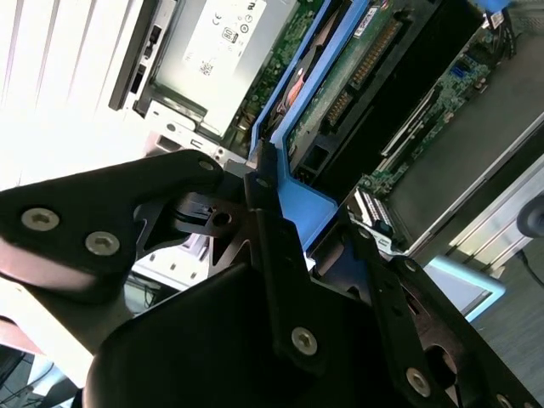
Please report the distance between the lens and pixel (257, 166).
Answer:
Pixel (257, 166) is at a depth of 0.138 metres.
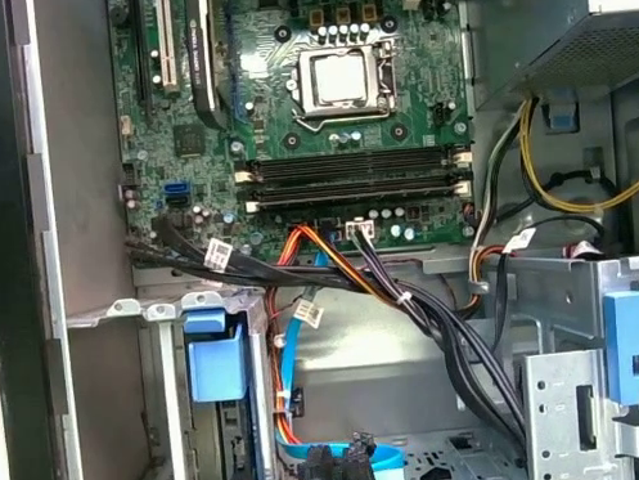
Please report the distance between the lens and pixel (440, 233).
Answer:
Pixel (440, 233) is at a depth of 0.363 metres.
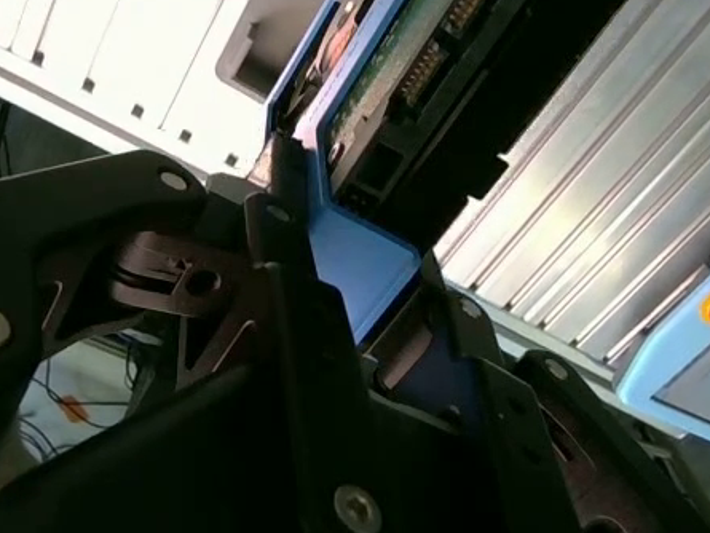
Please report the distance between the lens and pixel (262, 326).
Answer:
Pixel (262, 326) is at a depth of 0.091 metres.
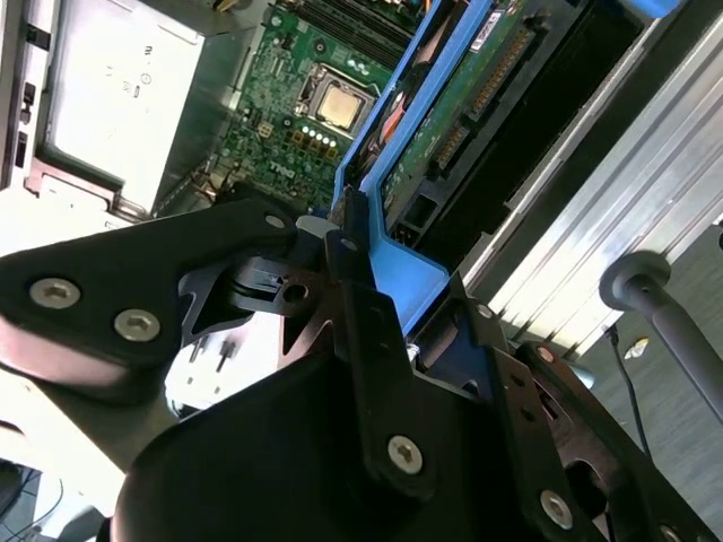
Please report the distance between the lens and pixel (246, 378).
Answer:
Pixel (246, 378) is at a depth of 0.625 metres.
